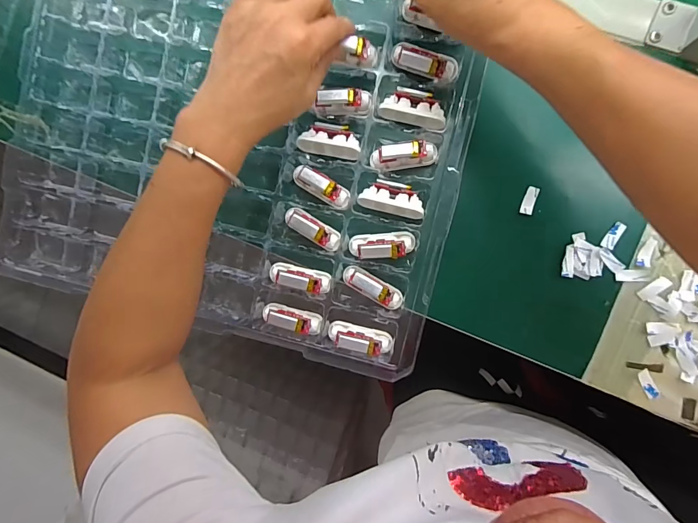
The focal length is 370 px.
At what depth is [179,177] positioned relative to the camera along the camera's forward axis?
26.0 centimetres

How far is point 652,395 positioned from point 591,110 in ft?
0.885

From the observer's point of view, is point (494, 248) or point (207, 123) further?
point (494, 248)

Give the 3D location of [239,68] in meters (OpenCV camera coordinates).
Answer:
(-0.079, -0.139, 0.264)

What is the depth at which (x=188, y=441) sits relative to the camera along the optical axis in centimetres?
24.2

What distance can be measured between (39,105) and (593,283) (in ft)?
1.938

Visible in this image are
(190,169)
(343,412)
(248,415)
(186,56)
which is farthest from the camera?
(343,412)

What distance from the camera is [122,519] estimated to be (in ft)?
0.671

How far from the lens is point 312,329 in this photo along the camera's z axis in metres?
0.364

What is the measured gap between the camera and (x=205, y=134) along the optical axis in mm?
265

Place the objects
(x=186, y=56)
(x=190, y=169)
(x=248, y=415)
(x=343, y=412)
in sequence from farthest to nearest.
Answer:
1. (x=343, y=412)
2. (x=248, y=415)
3. (x=186, y=56)
4. (x=190, y=169)

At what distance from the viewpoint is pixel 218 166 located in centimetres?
27.2

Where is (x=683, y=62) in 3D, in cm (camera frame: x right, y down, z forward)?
(29.3, -17.5, 32.1)

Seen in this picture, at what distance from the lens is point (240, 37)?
0.266 meters

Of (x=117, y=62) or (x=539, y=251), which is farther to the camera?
(x=117, y=62)

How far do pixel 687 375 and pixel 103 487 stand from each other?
46.1 centimetres

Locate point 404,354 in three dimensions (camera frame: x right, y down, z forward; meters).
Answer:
(0.050, 0.085, 0.333)

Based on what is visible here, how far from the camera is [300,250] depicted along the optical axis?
358 mm

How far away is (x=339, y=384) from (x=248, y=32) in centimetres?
85.7

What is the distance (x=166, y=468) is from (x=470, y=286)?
0.311 meters

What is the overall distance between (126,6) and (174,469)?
0.444 meters

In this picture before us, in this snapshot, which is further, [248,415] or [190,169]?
[248,415]

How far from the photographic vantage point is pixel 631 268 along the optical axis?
0.334 metres
